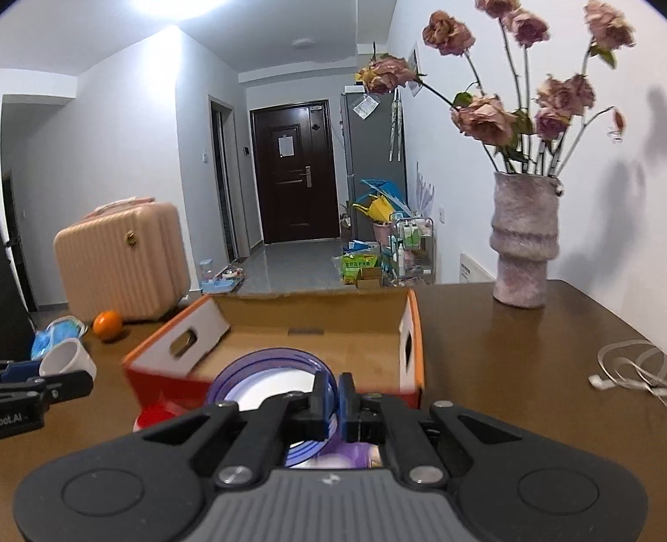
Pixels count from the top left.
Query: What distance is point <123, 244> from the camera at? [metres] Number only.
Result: 0.54
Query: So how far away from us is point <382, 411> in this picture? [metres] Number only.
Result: 0.09
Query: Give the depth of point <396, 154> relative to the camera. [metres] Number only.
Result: 2.93
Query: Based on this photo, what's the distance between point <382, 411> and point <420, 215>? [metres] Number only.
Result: 2.46
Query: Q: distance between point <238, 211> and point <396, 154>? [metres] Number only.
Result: 2.19
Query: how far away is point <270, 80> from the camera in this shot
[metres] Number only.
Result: 4.25
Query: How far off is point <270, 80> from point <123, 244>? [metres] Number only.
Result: 4.72
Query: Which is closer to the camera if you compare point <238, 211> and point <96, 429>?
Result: point <96, 429>
